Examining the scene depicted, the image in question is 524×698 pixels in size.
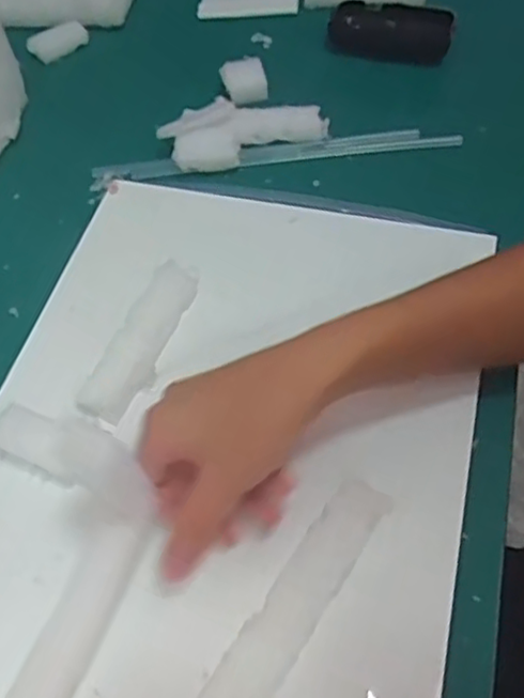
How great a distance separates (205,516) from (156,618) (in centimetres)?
6.9

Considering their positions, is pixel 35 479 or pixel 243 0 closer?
pixel 35 479

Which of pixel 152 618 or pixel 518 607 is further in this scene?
pixel 518 607

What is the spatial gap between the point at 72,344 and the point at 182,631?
0.654 feet

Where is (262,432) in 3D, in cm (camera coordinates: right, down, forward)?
(0.0, 4.2, 35.9)

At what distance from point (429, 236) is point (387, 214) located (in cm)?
3.9

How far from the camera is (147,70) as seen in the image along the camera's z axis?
0.701 m

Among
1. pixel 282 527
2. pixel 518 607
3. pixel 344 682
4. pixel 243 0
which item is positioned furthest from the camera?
pixel 243 0

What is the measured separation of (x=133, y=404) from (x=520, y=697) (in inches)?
12.97

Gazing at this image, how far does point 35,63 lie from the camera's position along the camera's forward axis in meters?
0.681

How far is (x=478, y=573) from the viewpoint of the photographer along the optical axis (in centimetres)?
39.5

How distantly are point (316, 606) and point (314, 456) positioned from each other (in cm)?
8.0

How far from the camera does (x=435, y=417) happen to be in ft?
1.423

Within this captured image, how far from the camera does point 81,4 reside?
0.700 m

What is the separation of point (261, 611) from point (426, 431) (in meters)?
0.141

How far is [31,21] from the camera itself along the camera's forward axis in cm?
72.0

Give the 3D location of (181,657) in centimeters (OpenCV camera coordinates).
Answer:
(-4.2, 16.0, 37.6)

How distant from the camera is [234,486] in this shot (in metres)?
0.367

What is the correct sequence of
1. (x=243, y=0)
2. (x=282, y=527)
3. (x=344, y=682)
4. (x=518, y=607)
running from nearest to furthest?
1. (x=344, y=682)
2. (x=282, y=527)
3. (x=518, y=607)
4. (x=243, y=0)

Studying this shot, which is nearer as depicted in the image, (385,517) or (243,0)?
(385,517)

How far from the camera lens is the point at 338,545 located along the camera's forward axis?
0.388 m

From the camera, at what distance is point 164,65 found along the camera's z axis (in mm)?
697

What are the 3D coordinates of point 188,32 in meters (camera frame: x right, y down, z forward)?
(-0.072, -0.313, 0.699)
